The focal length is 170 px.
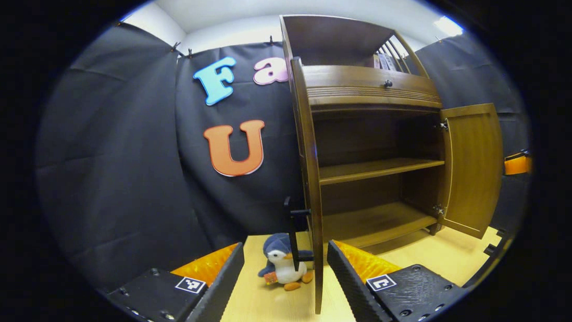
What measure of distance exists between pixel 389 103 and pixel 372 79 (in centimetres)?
10.1

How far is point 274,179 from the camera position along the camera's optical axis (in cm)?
84.8

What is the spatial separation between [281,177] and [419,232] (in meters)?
0.762

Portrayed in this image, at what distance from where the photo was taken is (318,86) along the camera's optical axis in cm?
40.4

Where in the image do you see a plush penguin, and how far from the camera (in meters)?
(282, 265), 0.385 meters

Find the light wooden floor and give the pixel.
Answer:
(269, 315)

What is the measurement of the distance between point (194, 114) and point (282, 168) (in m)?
0.578

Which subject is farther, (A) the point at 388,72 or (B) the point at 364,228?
(B) the point at 364,228

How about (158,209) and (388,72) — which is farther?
(158,209)

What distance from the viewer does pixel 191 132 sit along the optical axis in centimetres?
76.2

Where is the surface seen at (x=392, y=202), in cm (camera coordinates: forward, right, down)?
(73.5, 56.8, 24.6)

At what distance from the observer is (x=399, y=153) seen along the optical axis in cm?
71.5

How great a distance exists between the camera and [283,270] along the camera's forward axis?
1.264 feet

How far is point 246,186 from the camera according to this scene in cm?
83.7

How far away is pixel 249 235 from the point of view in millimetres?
848

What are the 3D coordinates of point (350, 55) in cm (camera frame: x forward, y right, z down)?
(73.4, 36.7, -70.7)

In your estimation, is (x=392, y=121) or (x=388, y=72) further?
(x=392, y=121)

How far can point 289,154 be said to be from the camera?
84.8 cm

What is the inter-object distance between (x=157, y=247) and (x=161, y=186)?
0.982ft
